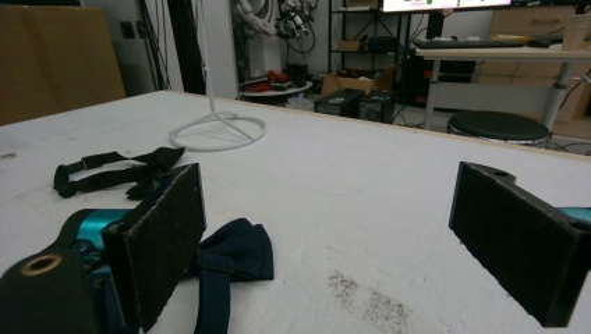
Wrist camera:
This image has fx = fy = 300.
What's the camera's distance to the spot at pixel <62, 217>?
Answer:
10in
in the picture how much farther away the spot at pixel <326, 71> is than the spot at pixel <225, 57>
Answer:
44in
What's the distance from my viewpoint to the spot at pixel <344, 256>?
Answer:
8in
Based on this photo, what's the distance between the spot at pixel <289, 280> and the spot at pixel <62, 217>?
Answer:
8in
